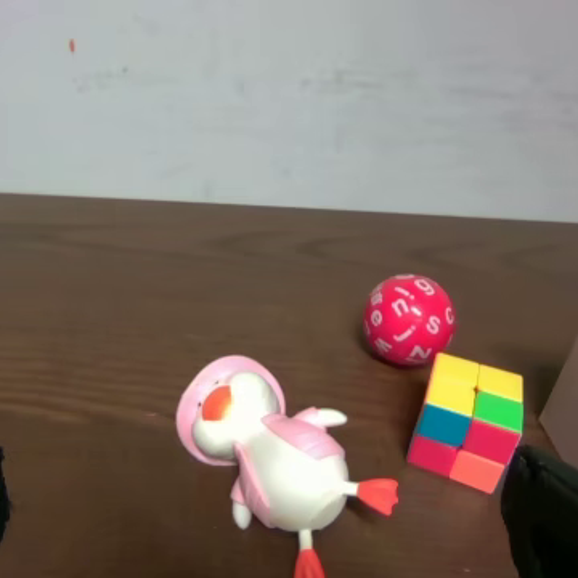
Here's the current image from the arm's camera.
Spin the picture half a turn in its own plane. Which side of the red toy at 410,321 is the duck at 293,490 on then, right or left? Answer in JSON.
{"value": "right"}
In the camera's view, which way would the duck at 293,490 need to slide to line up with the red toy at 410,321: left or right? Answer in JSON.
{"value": "right"}
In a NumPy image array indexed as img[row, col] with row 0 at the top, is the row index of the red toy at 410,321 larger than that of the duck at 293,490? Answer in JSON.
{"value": "no"}
